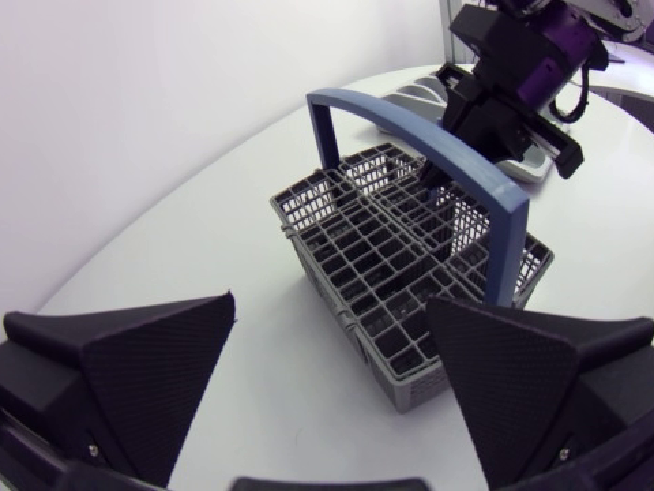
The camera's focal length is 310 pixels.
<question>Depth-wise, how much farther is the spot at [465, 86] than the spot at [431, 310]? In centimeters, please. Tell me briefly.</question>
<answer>Roughly 10.2cm farther from the camera.</answer>
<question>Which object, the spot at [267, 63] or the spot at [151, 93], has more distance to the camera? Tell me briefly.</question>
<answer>The spot at [267, 63] sits farther back.</answer>
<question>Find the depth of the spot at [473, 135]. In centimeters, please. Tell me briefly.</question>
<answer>It's 19.6cm away.</answer>
